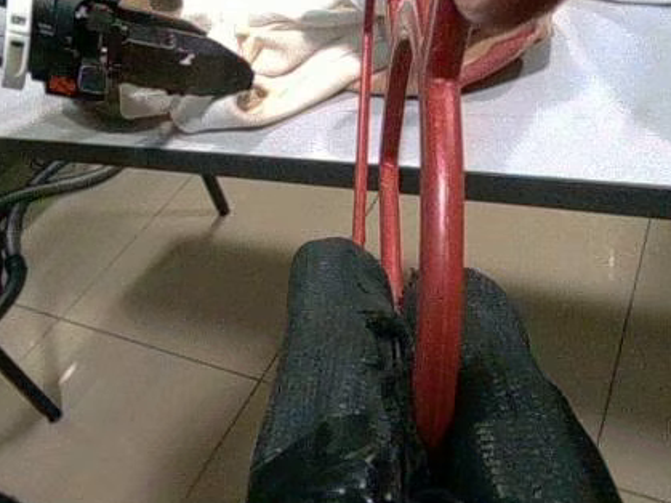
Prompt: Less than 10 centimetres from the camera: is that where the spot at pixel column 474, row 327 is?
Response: Yes.

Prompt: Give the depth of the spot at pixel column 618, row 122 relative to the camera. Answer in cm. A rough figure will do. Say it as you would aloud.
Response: Twenty-five centimetres.

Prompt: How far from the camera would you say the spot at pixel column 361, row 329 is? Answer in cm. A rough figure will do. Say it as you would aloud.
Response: Seven centimetres.

